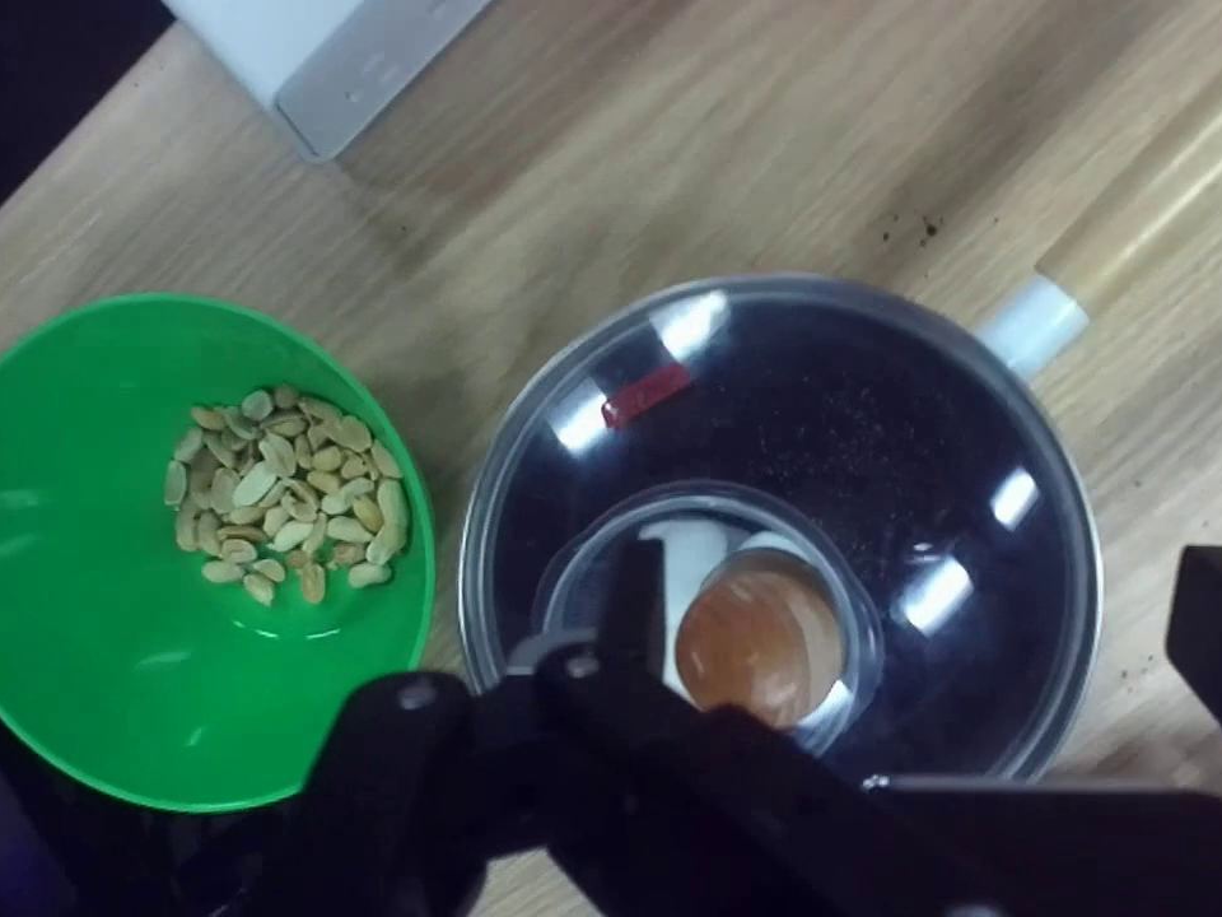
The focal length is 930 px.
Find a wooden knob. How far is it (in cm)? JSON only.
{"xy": [754, 645], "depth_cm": 18.0}
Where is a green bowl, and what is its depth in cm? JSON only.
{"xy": [84, 586], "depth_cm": 30.8}
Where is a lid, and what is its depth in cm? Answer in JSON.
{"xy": [829, 470], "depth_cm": 23.8}
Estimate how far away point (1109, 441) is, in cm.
31.4
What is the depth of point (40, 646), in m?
0.29
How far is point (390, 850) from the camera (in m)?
0.08
